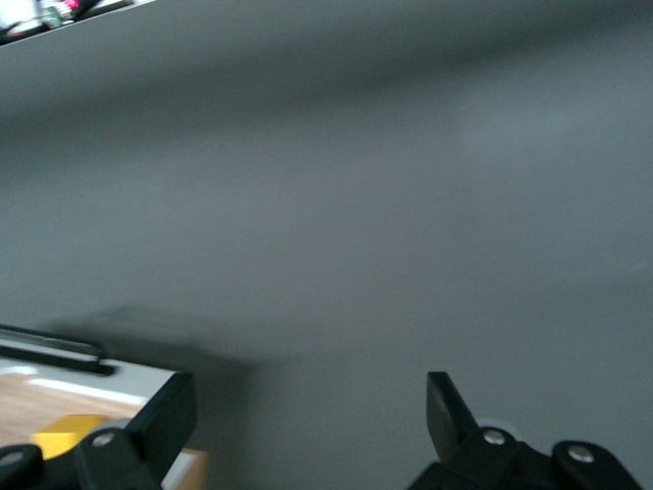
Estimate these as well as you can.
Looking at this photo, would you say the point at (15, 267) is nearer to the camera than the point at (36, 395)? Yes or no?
no
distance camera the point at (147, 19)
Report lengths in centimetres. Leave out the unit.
54.5
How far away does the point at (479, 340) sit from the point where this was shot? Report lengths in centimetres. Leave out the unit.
56.4
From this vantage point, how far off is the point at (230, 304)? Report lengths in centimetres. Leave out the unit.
59.1
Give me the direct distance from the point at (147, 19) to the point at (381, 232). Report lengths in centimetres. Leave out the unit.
44.0
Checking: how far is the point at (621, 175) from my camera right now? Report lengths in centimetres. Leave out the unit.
51.8
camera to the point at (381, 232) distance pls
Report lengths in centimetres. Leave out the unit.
55.6
